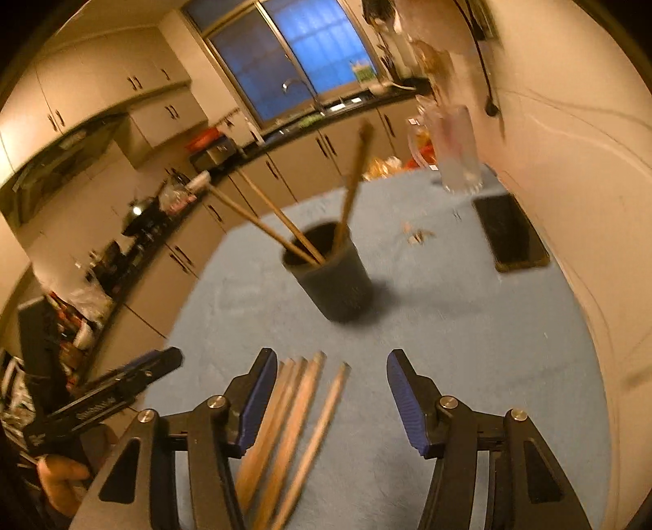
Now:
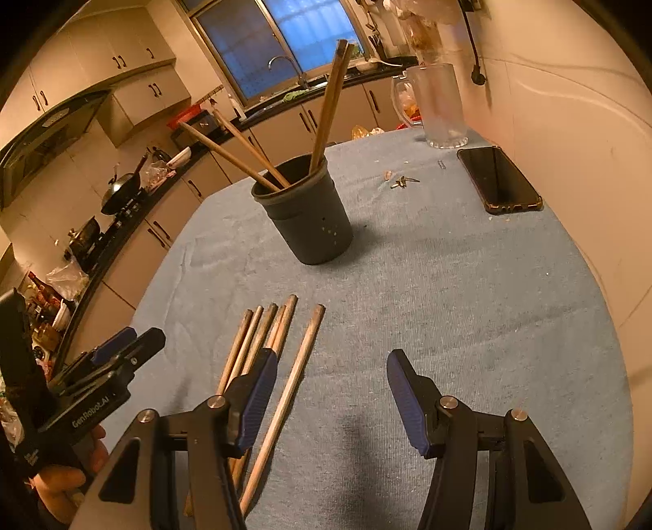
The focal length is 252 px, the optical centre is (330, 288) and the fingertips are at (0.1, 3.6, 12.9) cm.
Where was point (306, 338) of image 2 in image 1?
[333, 392]
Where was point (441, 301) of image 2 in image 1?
[450, 363]
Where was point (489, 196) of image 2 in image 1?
[500, 254]
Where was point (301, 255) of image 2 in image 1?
[326, 311]
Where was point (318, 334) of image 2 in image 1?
[343, 389]
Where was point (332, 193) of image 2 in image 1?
[355, 260]
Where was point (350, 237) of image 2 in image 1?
[370, 297]
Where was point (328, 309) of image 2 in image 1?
[351, 367]
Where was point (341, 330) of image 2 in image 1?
[363, 386]
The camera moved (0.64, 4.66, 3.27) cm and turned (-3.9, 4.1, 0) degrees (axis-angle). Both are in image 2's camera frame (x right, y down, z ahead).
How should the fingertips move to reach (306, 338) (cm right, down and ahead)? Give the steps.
Match in image 1: (333, 392)
Lens distortion: too large to triangulate
Depth ~ 21.5 cm
Right of the camera = (x - centre x) * depth / focal length = (306 - 330) * 21.5 / 252 = -2.0 cm
Down from the camera = (y - centre y) * depth / focal length = (338 - 288) * 21.5 / 252 = 4.3 cm
From the fingertips = (right, down, depth) - fingertips = (-2.0, 4.3, 21.5) - (0.1, 3.6, 12.9) = (-2.1, 0.7, 8.6) cm
Between the fingers? no
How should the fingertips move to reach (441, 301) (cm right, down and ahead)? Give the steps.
Match in image 1: (450, 363)
Lens distortion: too large to triangulate
Depth ~ 19.5 cm
Right of the camera ~ 9.2 cm
Down from the camera ~ 1.1 cm
From the fingertips = (right, down, depth) - fingertips = (9.2, 1.1, 19.5) - (0.1, 3.6, 12.9) = (9.1, -2.5, 6.6) cm
Between the fingers? no
